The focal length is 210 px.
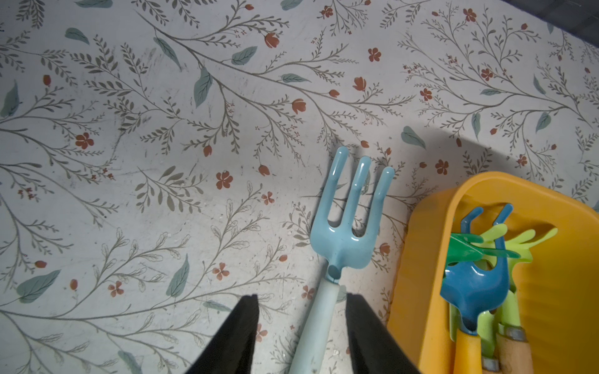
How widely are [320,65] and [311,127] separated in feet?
0.22

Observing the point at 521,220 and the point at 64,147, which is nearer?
the point at 64,147

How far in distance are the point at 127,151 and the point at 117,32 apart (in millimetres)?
114

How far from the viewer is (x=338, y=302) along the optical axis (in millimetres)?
203

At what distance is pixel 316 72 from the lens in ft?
0.75

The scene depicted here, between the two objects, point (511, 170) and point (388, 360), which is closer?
point (388, 360)

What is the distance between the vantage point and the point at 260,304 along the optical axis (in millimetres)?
194

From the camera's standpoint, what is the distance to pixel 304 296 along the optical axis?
20.0cm

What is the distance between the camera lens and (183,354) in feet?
0.59

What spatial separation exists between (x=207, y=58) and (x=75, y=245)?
0.20 m

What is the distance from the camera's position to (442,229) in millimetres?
165

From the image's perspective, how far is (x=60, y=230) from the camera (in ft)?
0.59

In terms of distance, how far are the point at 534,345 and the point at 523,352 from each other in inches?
1.22

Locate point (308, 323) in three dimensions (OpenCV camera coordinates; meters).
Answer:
(0.008, 0.112, 0.184)

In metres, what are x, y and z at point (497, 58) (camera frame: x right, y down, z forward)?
(0.248, -0.151, 0.263)

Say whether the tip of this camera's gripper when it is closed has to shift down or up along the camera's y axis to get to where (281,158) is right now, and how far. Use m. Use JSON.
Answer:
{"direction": "up", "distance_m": 0.078}

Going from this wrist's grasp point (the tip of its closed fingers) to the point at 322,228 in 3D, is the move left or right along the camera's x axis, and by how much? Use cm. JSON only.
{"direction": "right", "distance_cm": 2.2}

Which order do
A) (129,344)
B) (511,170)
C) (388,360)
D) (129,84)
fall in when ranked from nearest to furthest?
(388,360) → (129,344) → (129,84) → (511,170)

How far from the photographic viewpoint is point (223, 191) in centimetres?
20.1

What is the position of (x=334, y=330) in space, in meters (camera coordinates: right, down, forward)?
(0.034, 0.128, 0.200)

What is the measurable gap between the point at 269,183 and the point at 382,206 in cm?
11.6

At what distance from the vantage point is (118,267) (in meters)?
0.18

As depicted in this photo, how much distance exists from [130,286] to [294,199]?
0.525 ft

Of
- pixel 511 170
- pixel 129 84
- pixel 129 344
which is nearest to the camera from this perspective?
pixel 129 344

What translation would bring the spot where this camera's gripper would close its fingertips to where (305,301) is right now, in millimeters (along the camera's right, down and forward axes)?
(6, 52, 104)

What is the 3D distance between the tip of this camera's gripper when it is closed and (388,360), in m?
0.04
